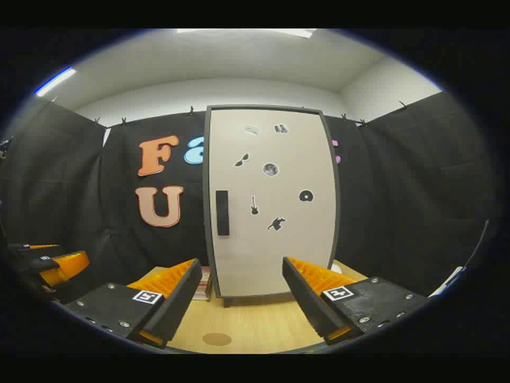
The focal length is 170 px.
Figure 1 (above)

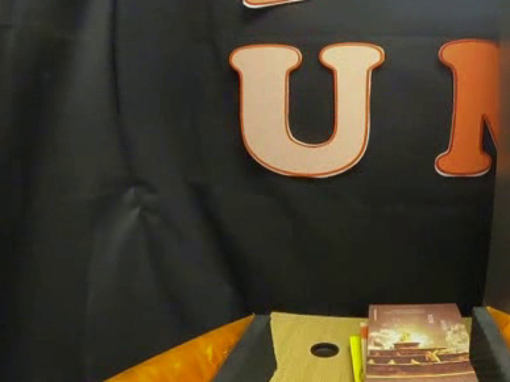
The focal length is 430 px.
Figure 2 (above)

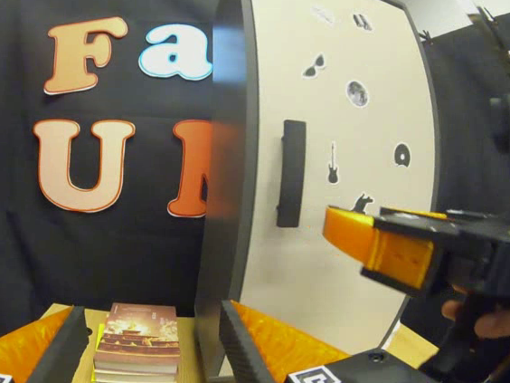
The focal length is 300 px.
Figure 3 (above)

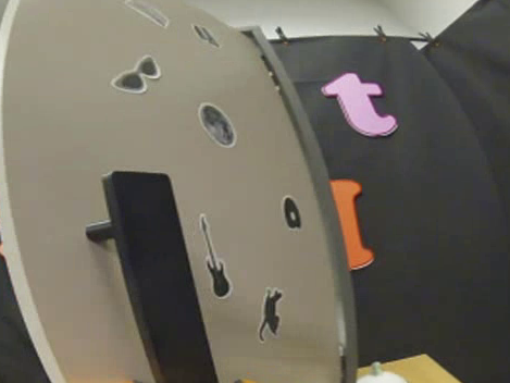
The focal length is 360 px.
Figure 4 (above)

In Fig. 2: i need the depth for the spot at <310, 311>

986 mm

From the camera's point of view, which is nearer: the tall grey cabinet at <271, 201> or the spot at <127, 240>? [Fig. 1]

The tall grey cabinet at <271, 201>

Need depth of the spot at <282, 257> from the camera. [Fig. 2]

975 mm

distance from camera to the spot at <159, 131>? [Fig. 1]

919 mm

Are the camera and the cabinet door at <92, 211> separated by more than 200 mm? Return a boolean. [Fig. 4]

False

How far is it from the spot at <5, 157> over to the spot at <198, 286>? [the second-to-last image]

749 mm

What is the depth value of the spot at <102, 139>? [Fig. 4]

137 mm

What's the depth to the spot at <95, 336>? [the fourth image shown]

102 mm

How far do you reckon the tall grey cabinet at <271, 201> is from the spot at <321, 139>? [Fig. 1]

315 mm

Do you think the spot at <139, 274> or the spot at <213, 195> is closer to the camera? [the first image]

The spot at <213, 195>

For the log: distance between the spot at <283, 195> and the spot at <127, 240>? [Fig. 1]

945 mm

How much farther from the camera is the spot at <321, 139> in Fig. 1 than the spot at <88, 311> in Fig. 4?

447 mm

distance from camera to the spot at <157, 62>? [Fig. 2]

914 mm

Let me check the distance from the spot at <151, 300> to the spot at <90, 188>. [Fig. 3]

454 mm

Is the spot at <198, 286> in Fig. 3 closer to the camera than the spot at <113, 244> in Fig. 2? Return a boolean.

True

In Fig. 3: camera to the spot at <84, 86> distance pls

725 mm

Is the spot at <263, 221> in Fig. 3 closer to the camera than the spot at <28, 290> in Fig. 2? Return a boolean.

True

